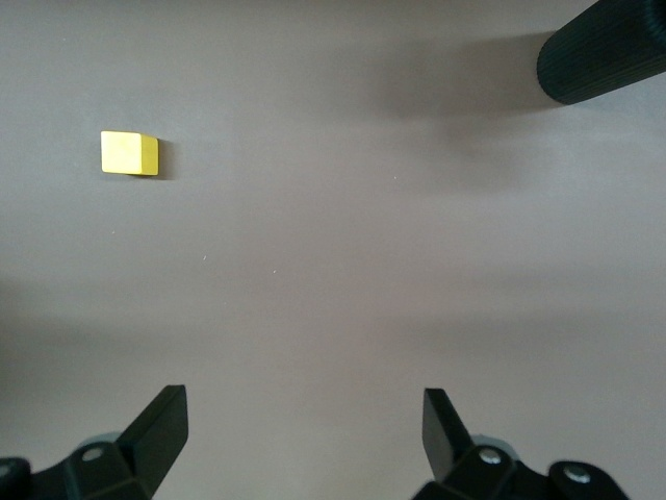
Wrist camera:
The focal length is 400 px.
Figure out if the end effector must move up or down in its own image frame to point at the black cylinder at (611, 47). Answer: up
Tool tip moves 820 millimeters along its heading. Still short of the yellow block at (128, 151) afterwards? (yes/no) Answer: No.
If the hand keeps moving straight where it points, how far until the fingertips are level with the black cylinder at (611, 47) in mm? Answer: 225
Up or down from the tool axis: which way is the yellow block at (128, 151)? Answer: up
